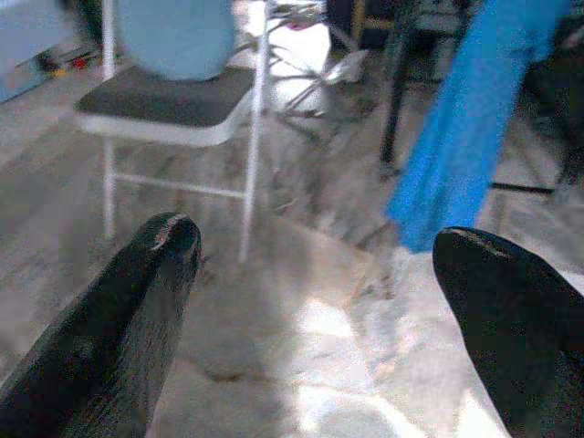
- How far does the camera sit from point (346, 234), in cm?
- About 106.6cm from the camera.
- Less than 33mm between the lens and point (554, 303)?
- No
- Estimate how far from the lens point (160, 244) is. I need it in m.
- Maybe 0.078m.
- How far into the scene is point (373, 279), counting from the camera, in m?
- The camera is 0.964m from point (373, 279).
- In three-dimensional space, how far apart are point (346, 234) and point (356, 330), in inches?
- About 11.6in, straight-line.
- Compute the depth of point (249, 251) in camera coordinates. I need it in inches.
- I'd say 39.9in.
